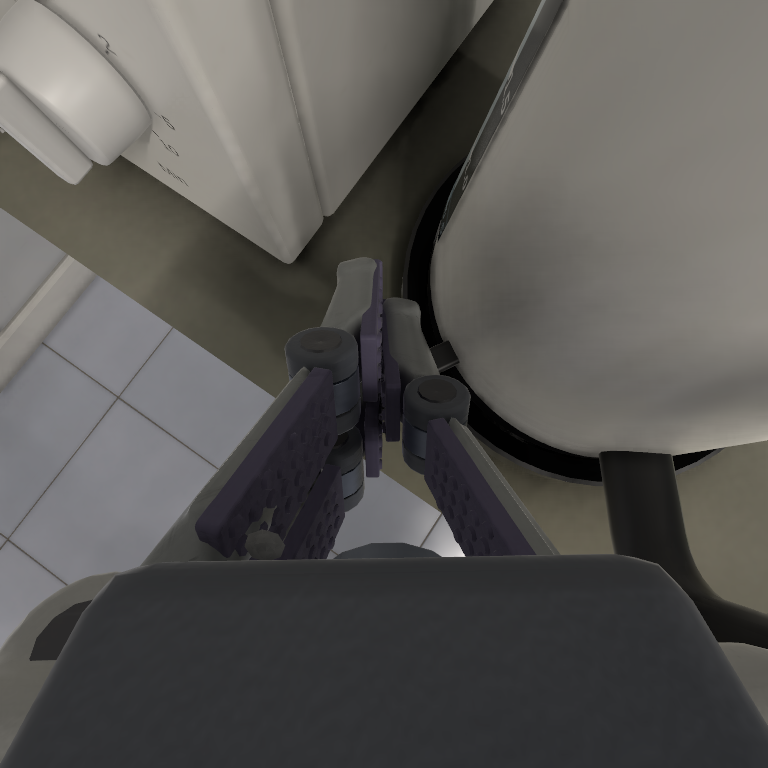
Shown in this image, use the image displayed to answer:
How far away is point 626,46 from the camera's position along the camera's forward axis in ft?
0.217

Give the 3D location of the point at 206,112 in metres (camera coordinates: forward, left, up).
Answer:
(0.118, 0.048, 0.073)

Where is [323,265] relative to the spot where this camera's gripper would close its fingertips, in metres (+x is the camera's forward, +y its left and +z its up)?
(0.098, 0.031, 0.051)

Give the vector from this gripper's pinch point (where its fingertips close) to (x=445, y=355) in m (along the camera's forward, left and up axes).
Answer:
(0.050, -0.027, 0.001)

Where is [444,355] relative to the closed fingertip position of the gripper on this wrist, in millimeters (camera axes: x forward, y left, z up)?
(50, -26, 1)

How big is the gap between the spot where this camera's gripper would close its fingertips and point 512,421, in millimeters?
78

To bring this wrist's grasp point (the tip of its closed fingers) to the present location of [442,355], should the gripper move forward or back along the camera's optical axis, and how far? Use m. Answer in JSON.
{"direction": "forward", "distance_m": 0.050}

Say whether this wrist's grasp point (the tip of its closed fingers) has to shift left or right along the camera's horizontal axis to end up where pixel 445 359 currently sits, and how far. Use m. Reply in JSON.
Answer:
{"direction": "right", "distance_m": 0.026}

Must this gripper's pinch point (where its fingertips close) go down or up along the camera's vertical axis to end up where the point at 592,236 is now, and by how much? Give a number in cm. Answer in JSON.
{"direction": "up", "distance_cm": 1.8}

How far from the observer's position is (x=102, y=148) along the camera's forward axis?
135 mm

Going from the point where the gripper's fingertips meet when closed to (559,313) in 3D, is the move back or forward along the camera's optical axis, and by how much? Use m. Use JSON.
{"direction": "back", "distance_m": 0.025}

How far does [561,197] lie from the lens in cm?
9.0

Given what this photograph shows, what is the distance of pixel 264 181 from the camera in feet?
0.503

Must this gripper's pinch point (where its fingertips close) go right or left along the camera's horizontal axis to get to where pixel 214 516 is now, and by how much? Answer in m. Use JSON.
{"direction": "left", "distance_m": 0.020}

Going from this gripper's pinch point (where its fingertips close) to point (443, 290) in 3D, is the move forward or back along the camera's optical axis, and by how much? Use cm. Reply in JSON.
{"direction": "forward", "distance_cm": 4.0}

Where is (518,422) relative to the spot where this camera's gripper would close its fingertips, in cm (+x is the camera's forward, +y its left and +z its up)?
(4.5, -5.5, -2.6)

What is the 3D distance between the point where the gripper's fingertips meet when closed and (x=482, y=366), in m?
0.049
